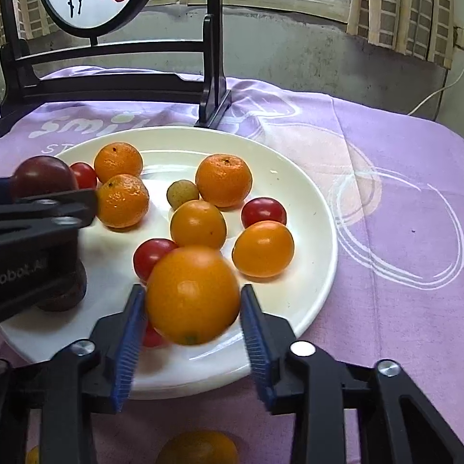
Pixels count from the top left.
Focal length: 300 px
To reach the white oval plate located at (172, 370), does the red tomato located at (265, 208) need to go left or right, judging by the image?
left
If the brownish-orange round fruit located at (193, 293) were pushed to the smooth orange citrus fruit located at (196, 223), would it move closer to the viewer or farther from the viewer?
farther
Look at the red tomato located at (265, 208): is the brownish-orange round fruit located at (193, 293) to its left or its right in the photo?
left
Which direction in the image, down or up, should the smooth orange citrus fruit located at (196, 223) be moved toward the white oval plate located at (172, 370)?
down
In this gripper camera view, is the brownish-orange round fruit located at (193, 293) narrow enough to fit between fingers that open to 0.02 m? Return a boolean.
false
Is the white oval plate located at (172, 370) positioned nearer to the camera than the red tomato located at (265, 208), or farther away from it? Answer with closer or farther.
closer
